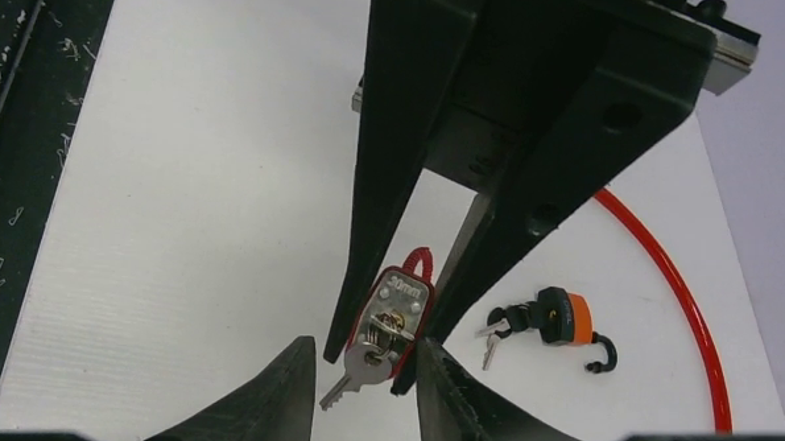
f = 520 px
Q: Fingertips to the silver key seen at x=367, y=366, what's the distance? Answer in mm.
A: 6 mm
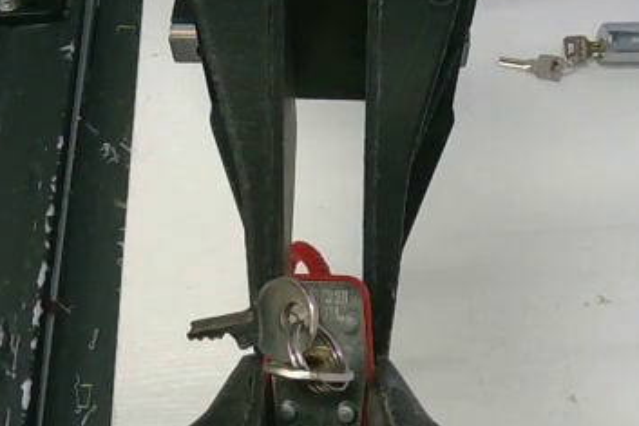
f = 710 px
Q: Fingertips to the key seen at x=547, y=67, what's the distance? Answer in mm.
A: 374 mm
